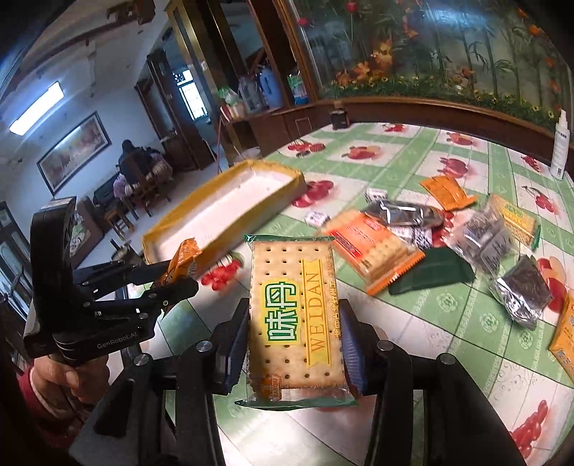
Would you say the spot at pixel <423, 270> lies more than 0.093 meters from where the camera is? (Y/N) Y
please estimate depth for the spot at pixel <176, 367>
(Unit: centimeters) around 6.4 centimeters
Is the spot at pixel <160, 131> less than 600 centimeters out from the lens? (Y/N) Y
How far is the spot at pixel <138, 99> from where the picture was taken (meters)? around 3.132 meters
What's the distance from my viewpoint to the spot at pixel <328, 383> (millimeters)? around 86 millimeters
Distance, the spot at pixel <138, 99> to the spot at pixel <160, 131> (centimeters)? around 104.7 centimeters
